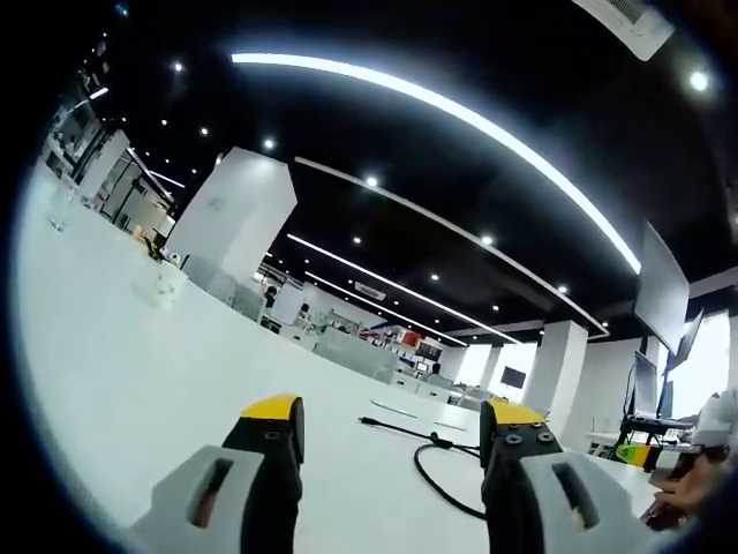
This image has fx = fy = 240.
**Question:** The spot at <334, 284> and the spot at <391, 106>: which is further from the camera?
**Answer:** The spot at <334, 284>.

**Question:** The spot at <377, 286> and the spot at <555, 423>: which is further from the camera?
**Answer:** The spot at <377, 286>.

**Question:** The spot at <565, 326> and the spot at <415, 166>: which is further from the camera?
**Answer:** The spot at <565, 326>.

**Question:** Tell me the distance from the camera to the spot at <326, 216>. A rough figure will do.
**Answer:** 4.4 m.

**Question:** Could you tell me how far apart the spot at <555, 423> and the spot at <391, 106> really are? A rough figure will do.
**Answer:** 5.1 m.

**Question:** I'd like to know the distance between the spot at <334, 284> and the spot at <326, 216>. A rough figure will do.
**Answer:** 1.6 m.

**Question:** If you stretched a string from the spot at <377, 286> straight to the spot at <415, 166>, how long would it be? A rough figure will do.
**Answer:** 2.9 m.

